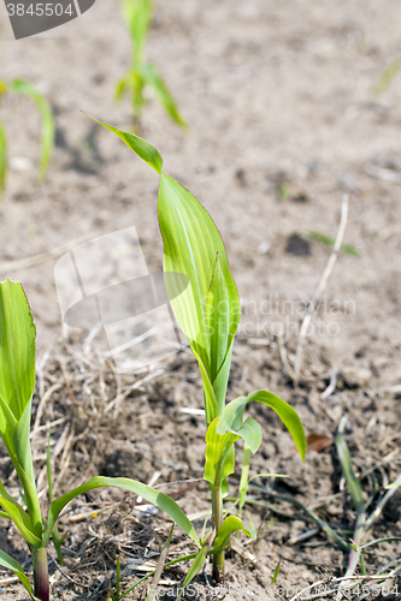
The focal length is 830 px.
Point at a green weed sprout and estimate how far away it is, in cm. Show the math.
Location: (210, 341)
Opposite edges: (148, 143), (220, 579)
Apparent size = √((220 − 148)² + (579 − 143)²) = 442 px
Actual size ≈ 19.0 cm
Depth = focal length × actual size / apparent size = 830 × 19.0 / 442 = 35.7 cm
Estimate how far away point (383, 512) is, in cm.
44.2
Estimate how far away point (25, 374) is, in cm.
34.5
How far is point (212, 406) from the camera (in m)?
0.355
